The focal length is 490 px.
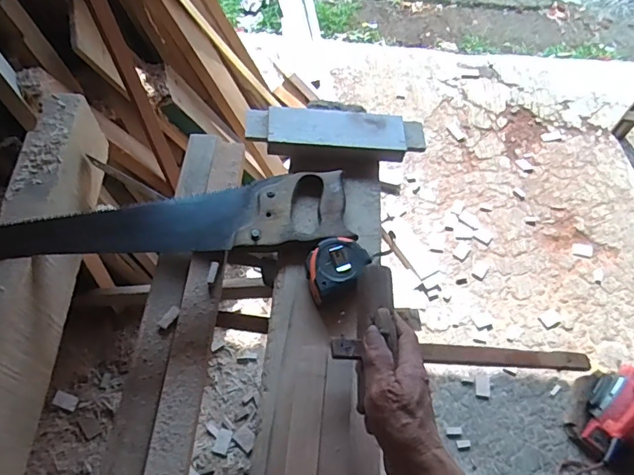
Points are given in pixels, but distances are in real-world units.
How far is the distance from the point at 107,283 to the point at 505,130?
143.7 centimetres

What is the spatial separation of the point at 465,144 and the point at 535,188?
28.5 cm

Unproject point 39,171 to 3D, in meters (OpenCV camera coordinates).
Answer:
(-0.384, -0.091, 0.680)

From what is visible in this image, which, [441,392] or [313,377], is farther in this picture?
[441,392]

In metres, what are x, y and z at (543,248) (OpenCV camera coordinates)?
(0.711, 0.036, 1.538)

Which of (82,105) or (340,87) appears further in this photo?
(340,87)

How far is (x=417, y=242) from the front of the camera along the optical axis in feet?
4.929

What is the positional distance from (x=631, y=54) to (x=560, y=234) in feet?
3.756

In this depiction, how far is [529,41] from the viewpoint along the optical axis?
2.223 m

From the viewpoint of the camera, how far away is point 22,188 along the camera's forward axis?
0.665 m

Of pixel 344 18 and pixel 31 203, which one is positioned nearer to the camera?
pixel 31 203

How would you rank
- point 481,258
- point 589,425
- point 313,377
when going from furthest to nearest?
point 481,258
point 589,425
point 313,377

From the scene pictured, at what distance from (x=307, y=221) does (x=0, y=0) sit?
0.648 metres

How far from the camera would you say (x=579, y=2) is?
2362 millimetres

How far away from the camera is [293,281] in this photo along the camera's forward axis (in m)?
0.638

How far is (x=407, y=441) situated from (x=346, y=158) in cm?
42.9

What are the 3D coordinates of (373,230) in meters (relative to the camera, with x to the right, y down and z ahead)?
(0.079, -0.010, 0.691)

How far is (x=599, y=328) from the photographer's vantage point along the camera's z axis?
1402mm

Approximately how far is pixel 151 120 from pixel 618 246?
1425mm

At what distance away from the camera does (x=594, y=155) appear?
1.744 meters

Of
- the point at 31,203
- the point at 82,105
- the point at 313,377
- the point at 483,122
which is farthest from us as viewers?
the point at 483,122

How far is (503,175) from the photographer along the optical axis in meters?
1.689

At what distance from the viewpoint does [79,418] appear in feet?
3.783
